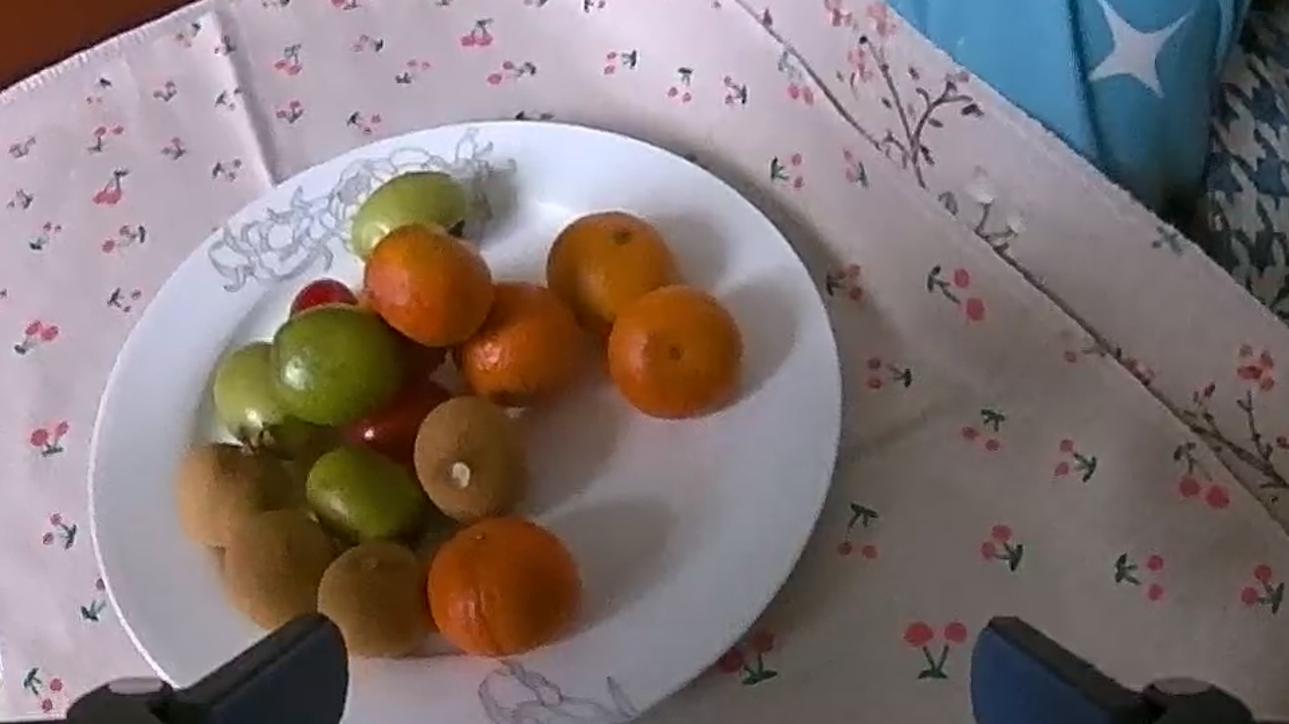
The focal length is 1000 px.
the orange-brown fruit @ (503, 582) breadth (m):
0.034
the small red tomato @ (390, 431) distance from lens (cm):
24.8
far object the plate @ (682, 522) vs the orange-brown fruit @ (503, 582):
plate
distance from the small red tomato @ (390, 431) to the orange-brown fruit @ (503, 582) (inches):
2.4
